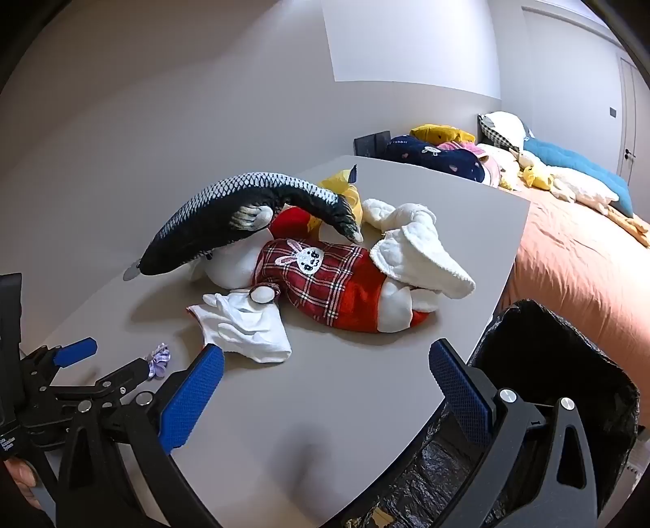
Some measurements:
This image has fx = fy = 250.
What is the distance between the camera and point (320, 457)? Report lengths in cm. 13.5 cm
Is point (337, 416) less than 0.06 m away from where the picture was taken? no
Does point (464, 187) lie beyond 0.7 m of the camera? no
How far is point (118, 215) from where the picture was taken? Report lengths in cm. 32.8 cm
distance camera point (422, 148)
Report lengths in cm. 59.1 cm
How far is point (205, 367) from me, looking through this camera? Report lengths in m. 0.091 m
